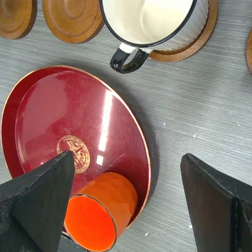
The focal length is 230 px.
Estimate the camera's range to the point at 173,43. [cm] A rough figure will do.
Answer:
22 centimeters
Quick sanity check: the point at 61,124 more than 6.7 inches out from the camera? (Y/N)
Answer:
Y
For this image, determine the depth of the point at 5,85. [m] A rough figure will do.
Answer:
0.44 meters
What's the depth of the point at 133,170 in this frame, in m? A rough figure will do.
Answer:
0.35 meters
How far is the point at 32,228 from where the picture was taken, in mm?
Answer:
88 millimeters
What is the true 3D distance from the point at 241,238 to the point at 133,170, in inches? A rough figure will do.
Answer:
11 inches
